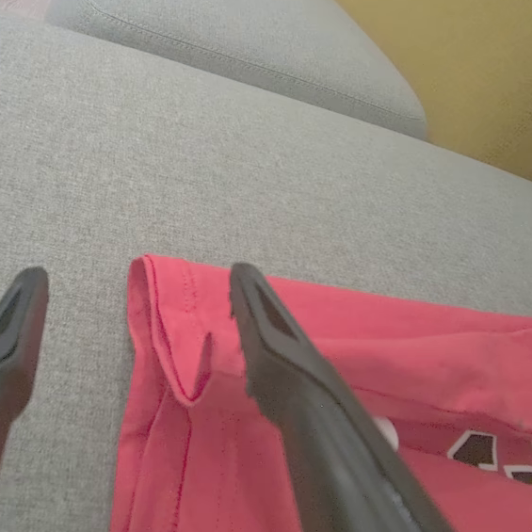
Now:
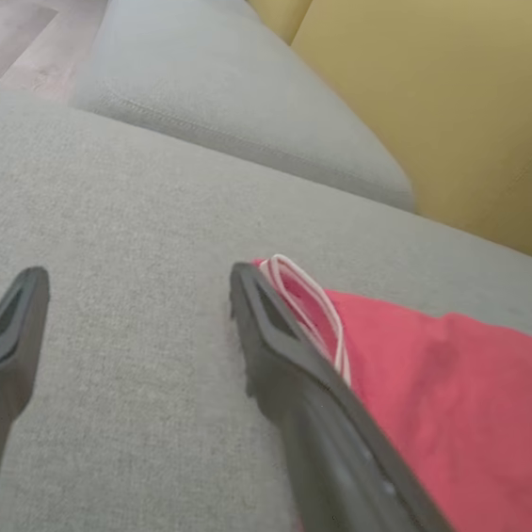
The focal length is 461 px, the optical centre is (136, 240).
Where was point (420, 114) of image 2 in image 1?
[435, 31]
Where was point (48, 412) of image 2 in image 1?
[28, 436]
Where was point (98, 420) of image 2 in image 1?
[94, 440]
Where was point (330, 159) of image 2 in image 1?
[340, 83]
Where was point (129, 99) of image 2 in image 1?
[114, 14]
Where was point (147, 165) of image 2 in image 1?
[140, 93]
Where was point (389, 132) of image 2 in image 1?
[399, 51]
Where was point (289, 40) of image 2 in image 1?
out of view
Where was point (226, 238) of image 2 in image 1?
[240, 184]
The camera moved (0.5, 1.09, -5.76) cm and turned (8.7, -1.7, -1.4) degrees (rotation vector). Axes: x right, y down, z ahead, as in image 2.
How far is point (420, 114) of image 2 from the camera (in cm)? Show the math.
Match in image 1: (435, 31)
Lens distortion: too large to triangulate
Depth ≈ 83.9 cm
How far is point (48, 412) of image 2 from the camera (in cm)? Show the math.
Match in image 1: (28, 436)
Lens distortion: small
Corrected for the turn = (28, 436) rotated by (-8.7, 1.7, 1.4) degrees = (28, 520)
Parallax in y = 520 − 412 = 108 px
Pixels from centre = 520 − 240 = 280 px
Depth = (focal length × move down − pixels from centre × move ahead) ÷ parallax = (461 × 1.09 − 280 × (-5.76)) ÷ 108 = (502.49 − (-1612.8)) ÷ 108 = 2115.29 ÷ 108 = 19.6 cm
